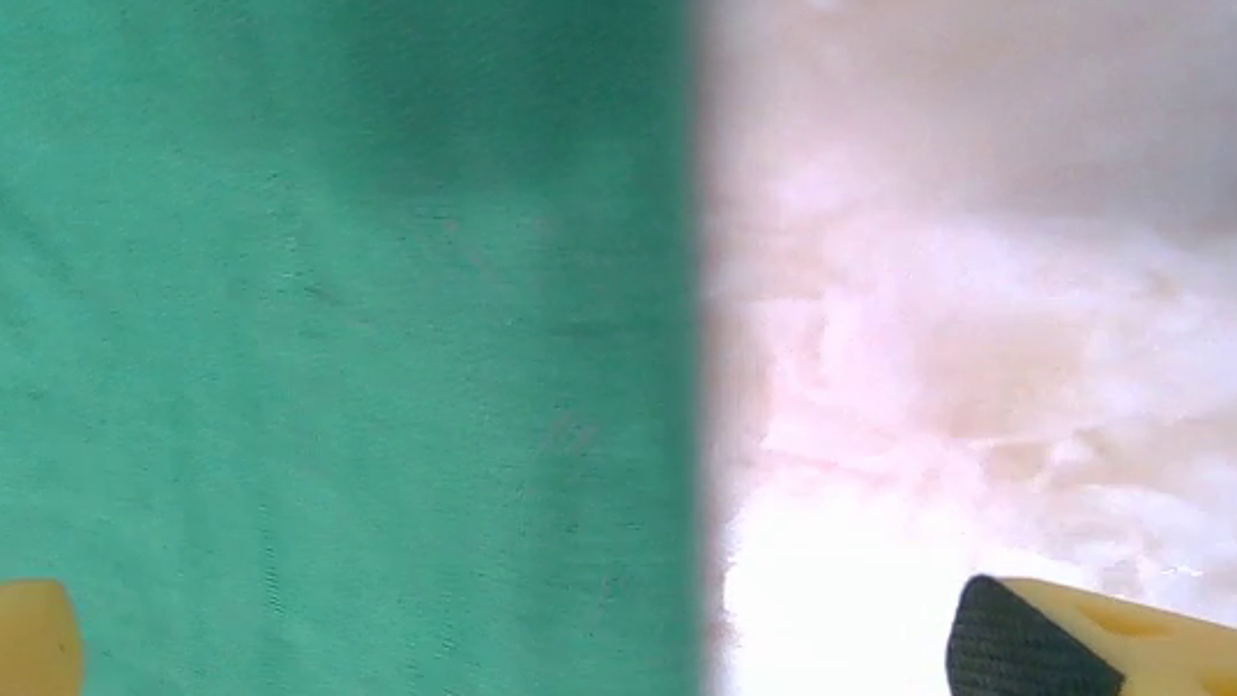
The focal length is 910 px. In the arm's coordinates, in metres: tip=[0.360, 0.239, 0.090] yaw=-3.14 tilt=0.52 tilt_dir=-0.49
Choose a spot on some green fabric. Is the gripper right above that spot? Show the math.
Green fabric: at (236, 247)
Where the gripper would land: (719, 395)
Offset right in the image ≈ -0.104 m
Offset up in the image ≈ 0.021 m
Image right, in the arm's axes = (cos(yaw), sin(yaw)) = (cos(-3.14), sin(-3.14)) = (-1.000, -0.002)
Image up, in the arm's axes = (-sin(yaw), cos(yaw)) = (0.002, -1.000)
Move = offset right · image right + offset up · image up = -0.104 · (-1.000, -0.002) + 0.021 · (0.002, -1.000) = (0.104, -0.021) m
New position = tip + move = (0.360, 0.239) + (0.104, -0.021) = (0.464, 0.218) m
Distance to move = √(0.104² + (-0.021)²) = 0.106 m
Lined up (within 0.02 m)? 0.106 ≥ 0.02, so no
